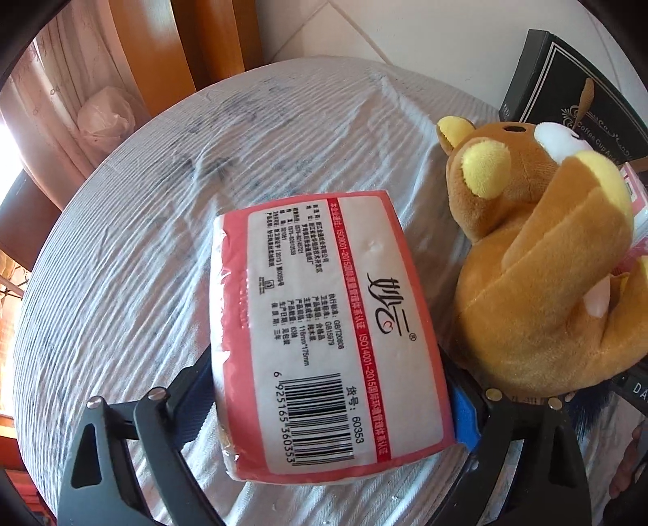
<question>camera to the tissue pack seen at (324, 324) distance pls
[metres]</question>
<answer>It's about 0.084 metres away.</answer>
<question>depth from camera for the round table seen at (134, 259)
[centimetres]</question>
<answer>Roughly 14.9 centimetres.</answer>
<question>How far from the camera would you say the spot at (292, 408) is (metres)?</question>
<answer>Estimated at 0.072 metres.</answer>
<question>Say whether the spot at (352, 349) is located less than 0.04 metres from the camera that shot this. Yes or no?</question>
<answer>No</answer>
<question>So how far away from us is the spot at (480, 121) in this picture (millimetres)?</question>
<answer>It's roughly 226 millimetres from the lens.</answer>
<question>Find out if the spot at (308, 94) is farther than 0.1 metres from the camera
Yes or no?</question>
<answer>Yes</answer>
